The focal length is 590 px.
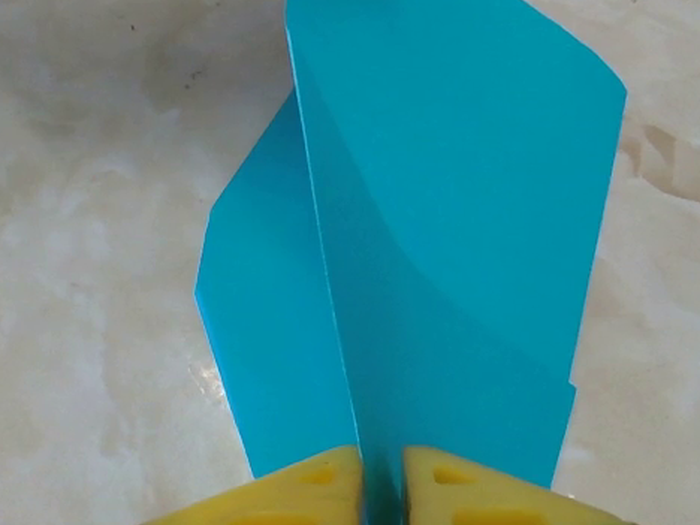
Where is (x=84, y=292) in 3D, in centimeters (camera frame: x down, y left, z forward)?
(0.7, 6.7, 15.1)

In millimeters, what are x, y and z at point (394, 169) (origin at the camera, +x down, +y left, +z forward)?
(-19, -9, 118)

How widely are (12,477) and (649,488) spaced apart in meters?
0.13

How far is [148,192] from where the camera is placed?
0.17 m

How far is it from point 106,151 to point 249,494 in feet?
0.43

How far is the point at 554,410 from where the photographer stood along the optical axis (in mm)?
125

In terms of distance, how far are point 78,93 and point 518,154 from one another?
0.14m

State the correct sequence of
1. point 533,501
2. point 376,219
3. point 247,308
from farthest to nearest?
point 247,308 > point 376,219 > point 533,501

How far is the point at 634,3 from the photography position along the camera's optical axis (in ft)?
0.65

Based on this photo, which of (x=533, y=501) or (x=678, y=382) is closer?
(x=533, y=501)

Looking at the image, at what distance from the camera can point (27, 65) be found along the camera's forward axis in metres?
0.20

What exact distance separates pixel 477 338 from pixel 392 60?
2.37 inches

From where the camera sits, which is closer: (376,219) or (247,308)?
(376,219)

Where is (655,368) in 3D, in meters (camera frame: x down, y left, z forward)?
(0.024, -0.070, 0.130)

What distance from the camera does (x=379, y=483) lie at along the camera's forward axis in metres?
0.09

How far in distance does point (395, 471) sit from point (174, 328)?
0.07 meters

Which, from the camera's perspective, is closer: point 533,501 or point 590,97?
point 533,501

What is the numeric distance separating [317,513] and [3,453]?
0.309 ft

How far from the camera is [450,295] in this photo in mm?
118

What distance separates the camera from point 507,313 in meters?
0.12

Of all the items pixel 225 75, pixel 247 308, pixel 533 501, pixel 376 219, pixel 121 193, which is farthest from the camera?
pixel 225 75

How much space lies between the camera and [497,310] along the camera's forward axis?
123 mm

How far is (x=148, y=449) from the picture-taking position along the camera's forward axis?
0.13 m
